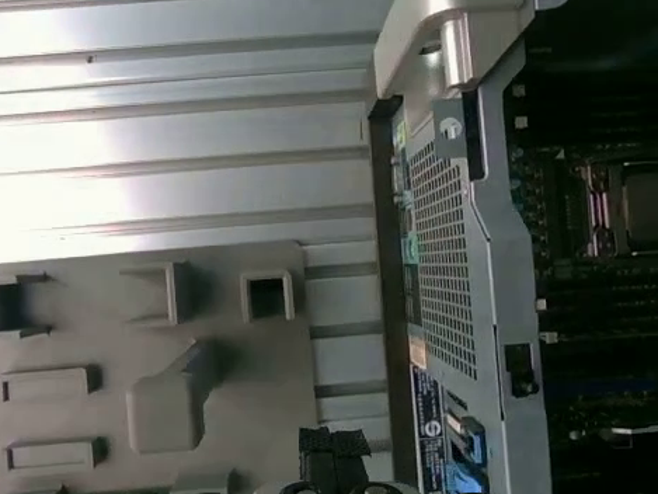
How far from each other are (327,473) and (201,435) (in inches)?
4.62

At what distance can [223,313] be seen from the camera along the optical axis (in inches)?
14.31

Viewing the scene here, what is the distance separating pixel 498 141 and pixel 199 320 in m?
0.22

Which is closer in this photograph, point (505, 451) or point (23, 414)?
point (505, 451)

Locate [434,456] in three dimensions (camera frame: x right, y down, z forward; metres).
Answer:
(0.067, 0.134, 0.360)

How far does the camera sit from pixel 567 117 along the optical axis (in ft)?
1.22

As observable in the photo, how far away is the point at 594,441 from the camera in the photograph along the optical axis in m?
0.30

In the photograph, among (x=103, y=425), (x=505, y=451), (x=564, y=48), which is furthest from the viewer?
(x=103, y=425)

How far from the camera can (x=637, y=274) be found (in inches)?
14.62

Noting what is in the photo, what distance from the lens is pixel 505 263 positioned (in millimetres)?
211

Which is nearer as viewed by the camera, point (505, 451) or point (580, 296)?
point (505, 451)

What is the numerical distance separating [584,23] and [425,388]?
228 millimetres

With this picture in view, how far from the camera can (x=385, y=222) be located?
362 mm

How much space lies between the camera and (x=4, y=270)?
0.35 m

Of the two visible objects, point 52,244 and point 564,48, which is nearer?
point 564,48

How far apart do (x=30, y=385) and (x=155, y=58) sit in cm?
23.1

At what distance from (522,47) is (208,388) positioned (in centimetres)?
23.9

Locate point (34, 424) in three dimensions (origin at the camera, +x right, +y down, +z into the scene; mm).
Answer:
(-192, 116, 350)

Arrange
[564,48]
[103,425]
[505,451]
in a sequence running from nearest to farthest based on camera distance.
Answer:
[505,451]
[564,48]
[103,425]

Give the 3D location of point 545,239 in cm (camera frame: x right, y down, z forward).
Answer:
(13.9, -0.5, 36.7)

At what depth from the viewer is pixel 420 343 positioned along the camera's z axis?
33.3 centimetres

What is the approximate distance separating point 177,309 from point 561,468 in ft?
0.87

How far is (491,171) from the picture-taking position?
22.8 cm
